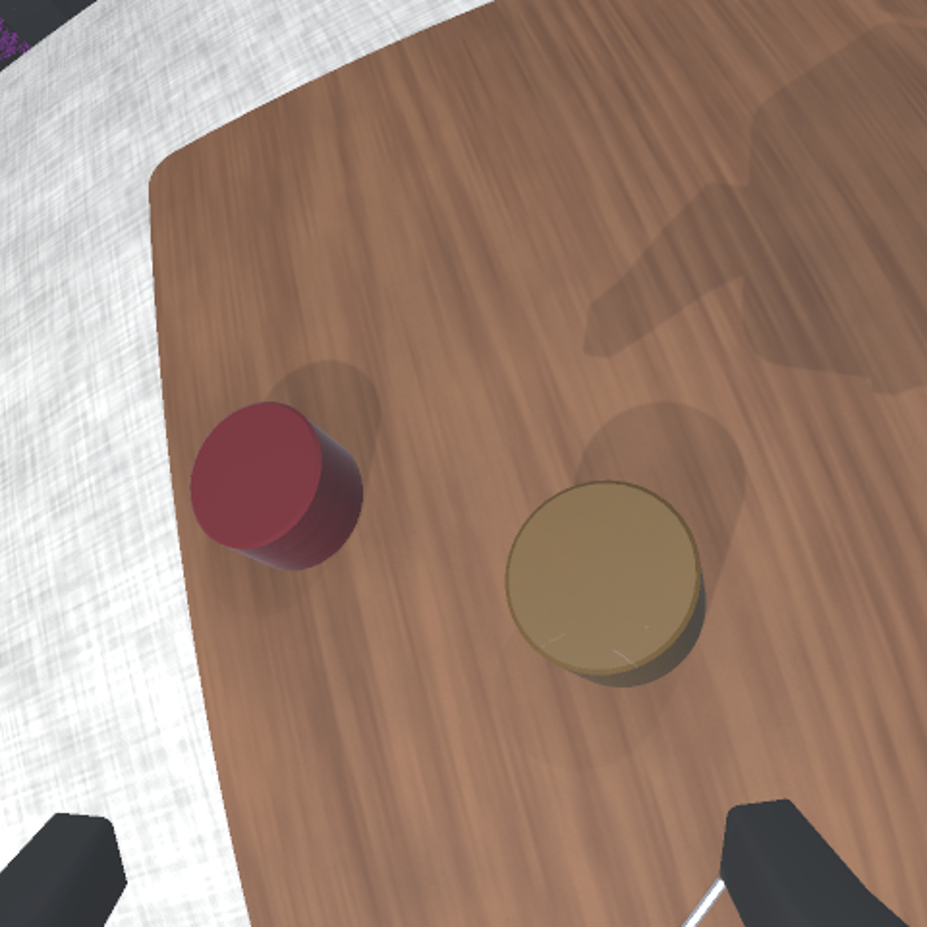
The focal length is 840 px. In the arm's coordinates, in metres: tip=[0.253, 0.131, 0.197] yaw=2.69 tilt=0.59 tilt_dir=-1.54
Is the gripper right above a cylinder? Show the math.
Cylinder: at (607, 584)
Going straight down, the gripper lands at: (603, 797)
Gap right in the image: about 0.012 m
Gap up in the image: about 0.058 m
Image right, in the arm's axes = (cos(yaw), sin(yaw)) = (cos(2.69), sin(2.69)) = (-0.900, 0.436)
Image up, in the arm's axes = (-sin(yaw), cos(yaw)) = (-0.436, -0.900)
Move = gap right * image right + gap up * image up = 0.012 * (-0.900, 0.436) + 0.058 * (-0.436, -0.900) = (-0.036, -0.047) m
New position = tip + move = (0.253, 0.131) + (-0.036, -0.047) = (0.217, 0.084) m
Length of the move = sqrt((-0.036)^2 + (-0.047)^2) = 0.059 m
Lined up (within 0.02 m)? 0.059 >= 0.02, so no
